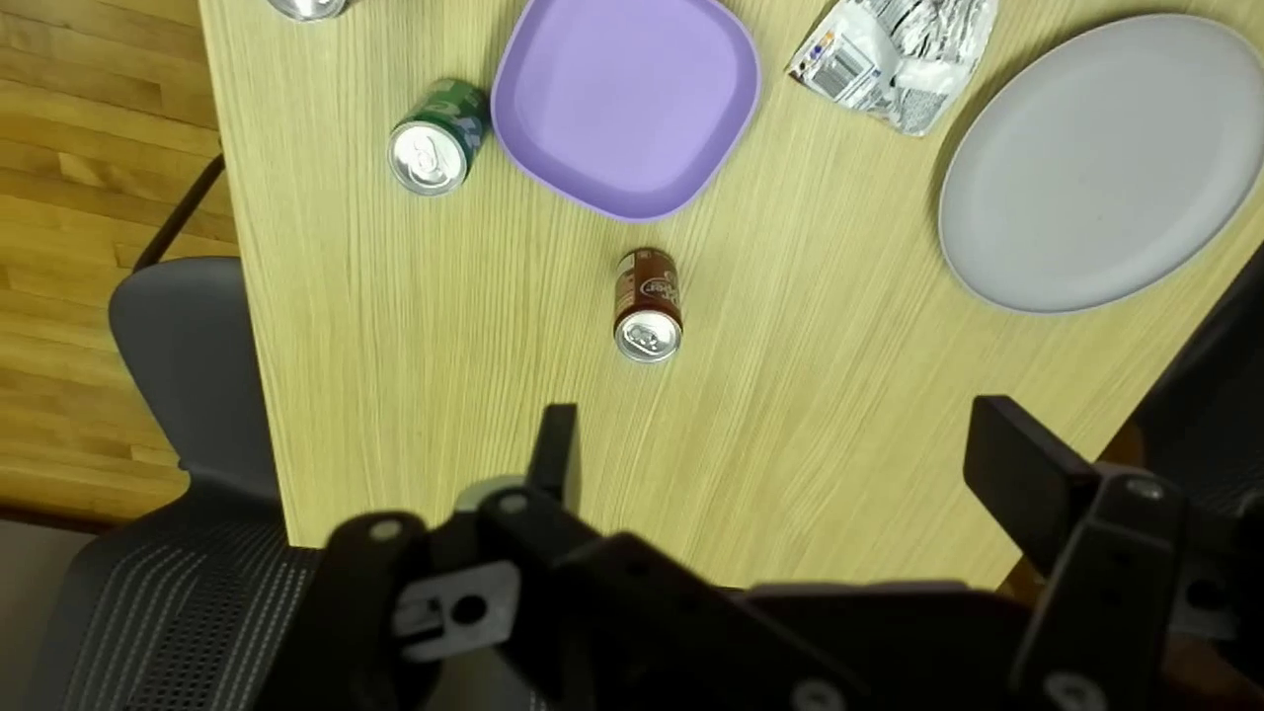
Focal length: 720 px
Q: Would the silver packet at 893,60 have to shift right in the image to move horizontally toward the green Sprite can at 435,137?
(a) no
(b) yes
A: a
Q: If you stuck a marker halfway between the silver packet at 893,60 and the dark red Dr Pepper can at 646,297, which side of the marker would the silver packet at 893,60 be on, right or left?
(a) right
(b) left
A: a
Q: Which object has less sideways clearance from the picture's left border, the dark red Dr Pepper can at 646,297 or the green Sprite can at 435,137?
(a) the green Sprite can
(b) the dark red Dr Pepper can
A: a
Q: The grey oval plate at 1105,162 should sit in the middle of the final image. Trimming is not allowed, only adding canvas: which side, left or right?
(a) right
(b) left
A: a
